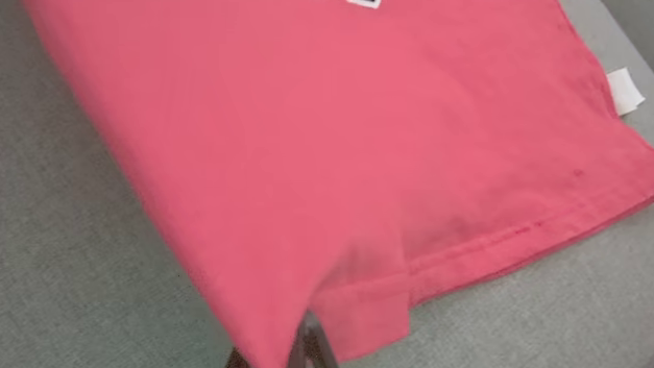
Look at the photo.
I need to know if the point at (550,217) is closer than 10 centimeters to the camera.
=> No.
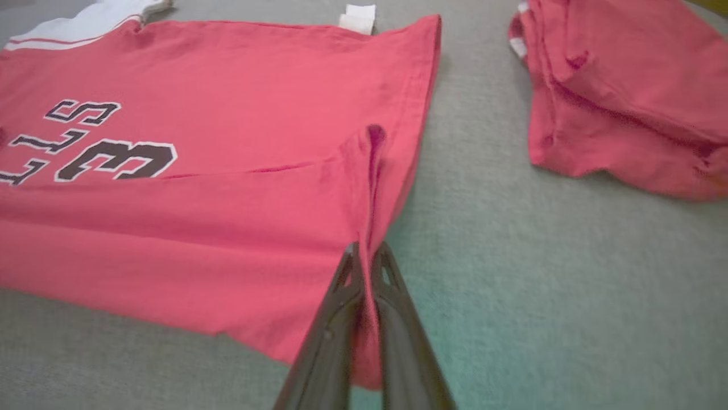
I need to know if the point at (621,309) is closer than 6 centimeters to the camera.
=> No.
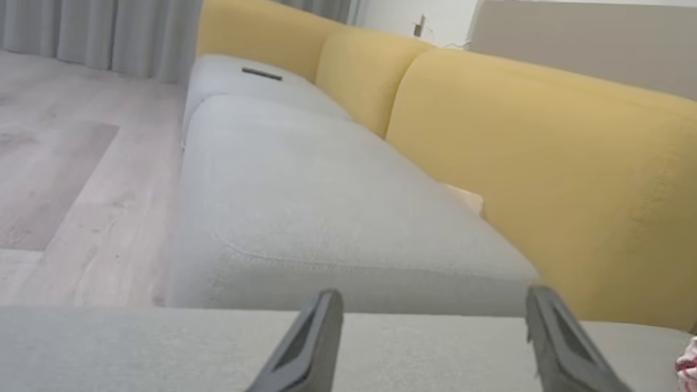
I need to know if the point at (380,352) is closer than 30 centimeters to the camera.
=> No.
